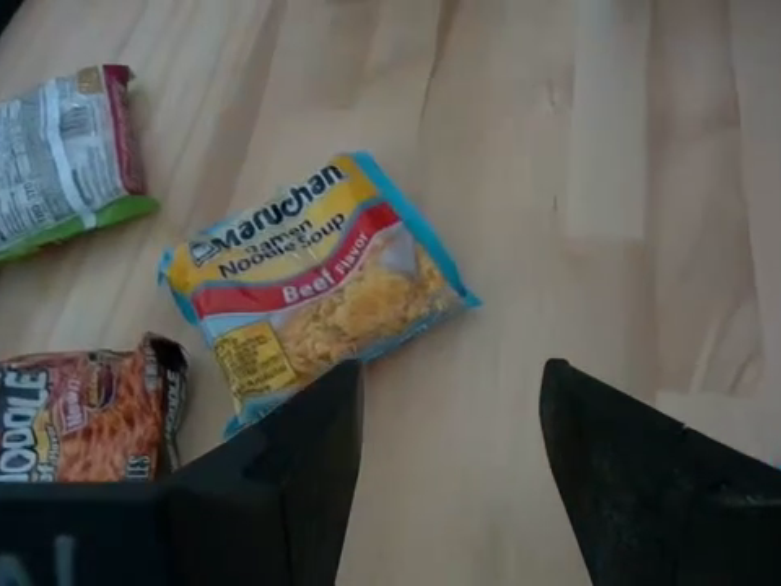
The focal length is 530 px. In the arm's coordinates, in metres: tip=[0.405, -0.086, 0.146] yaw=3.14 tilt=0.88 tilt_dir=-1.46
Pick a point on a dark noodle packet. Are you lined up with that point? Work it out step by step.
Dark noodle packet: pixel (67, 417)
Where the gripper would land if it went straight down: (481, 502)
Offset right in the picture ≈ -0.187 m
Offset up in the picture ≈ 0.035 m
Picture right, in the arm's axes = (cos(yaw), sin(yaw)) = (cos(3.14), sin(3.14)) = (-1.000, 0.002)
Picture up, in the arm's axes = (-sin(yaw), cos(yaw)) = (-0.002, -1.000)
Move = offset right × picture right + offset up × picture up = -0.187 × (-1.000, 0.002) + 0.035 × (-0.002, -1.000) = (0.187, -0.035) m
Target = tip + move = (0.405, -0.086) + (0.187, -0.035) = (0.592, -0.121) m
Distance to move = √(0.187² + (-0.035)²) = 0.190 m
Lined up (within 0.02 m)? 0.190 ≥ 0.02, so no
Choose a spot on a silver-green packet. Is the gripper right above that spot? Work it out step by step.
Silver-green packet: pixel (51, 155)
Where the gripper would land if it went straight down: (481, 502)
Offset right in the picture ≈ -0.246 m
Offset up in the picture ≈ 0.197 m
Picture right, in the arm's axes = (cos(yaw), sin(yaw)) = (cos(3.14), sin(3.14)) = (-1.000, 0.002)
Picture up, in the arm's axes = (-sin(yaw), cos(yaw)) = (-0.002, -1.000)
Move = offset right × picture right + offset up × picture up = -0.246 × (-1.000, 0.002) + 0.197 × (-0.002, -1.000) = (0.246, -0.197) m
Target = tip + move = (0.405, -0.086) + (0.246, -0.197) = (0.651, -0.283) m
Distance to move = √(0.246² + (-0.197)²) = 0.315 m
Lined up (within 0.02 m)? 0.315 ≥ 0.02, so no
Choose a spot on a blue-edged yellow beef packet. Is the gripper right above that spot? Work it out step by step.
Blue-edged yellow beef packet: pixel (309, 277)
Where the gripper would land if it went straight down: (481, 502)
Offset right in the picture ≈ -0.076 m
Offset up in the picture ≈ 0.099 m
Picture right, in the arm's axes = (cos(yaw), sin(yaw)) = (cos(3.14), sin(3.14)) = (-1.000, 0.002)
Picture up, in the arm's axes = (-sin(yaw), cos(yaw)) = (-0.002, -1.000)
Move = offset right × picture right + offset up × picture up = -0.076 × (-1.000, 0.002) + 0.099 × (-0.002, -1.000) = (0.076, -0.099) m
Target = tip + move = (0.405, -0.086) + (0.076, -0.099) = (0.481, -0.185) m
Distance to move = √(0.076² + (-0.099)²) = 0.125 m
Lined up (within 0.02 m)? 0.125 ≥ 0.02, so no
